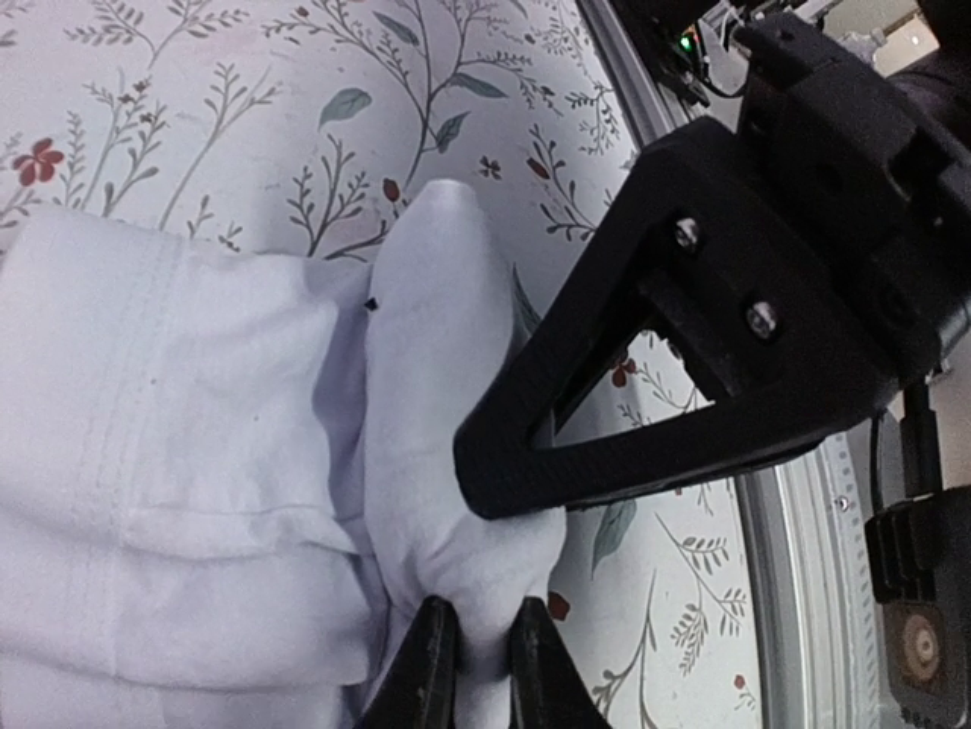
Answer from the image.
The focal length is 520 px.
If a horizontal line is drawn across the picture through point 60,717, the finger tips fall above it.
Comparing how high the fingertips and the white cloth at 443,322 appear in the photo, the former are lower.
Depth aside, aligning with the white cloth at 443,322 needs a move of 0.8 centimetres to the left and 5.0 centimetres up.
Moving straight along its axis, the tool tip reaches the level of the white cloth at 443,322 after 3.0 centimetres.
